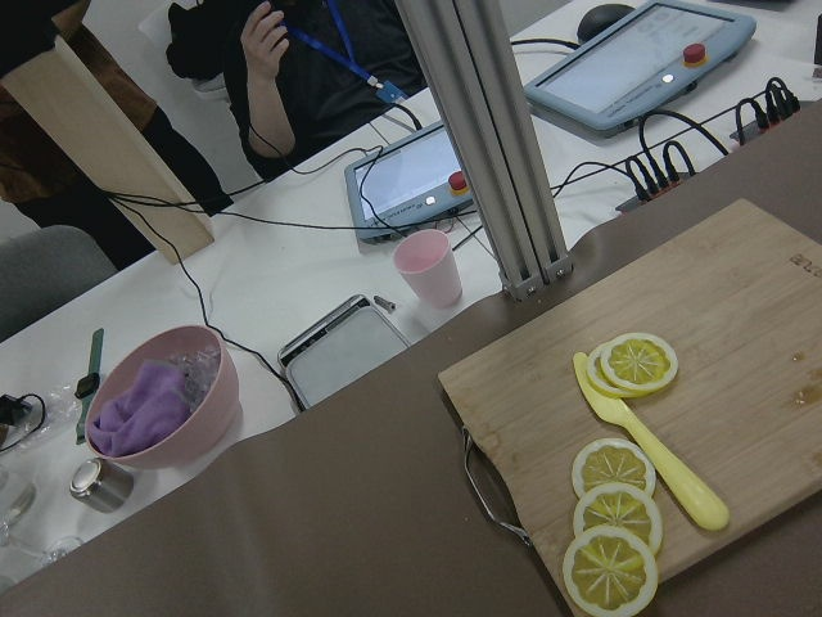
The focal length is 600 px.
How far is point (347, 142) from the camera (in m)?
1.164
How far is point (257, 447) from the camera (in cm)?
58.9
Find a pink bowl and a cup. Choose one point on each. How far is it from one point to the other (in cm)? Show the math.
Pink bowl: pixel (207, 424), depth ≈ 69.0 cm
Cup: pixel (424, 256), depth ≈ 74.6 cm
Offset across the image ≈ 32.1 cm
Depth offset = 74.6 - 69.0 = 5.6 cm
Distance = √(offset across the image² + depth offset²) = √(32.1² + 5.6²) = 32.6 cm
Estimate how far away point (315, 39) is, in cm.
128.6
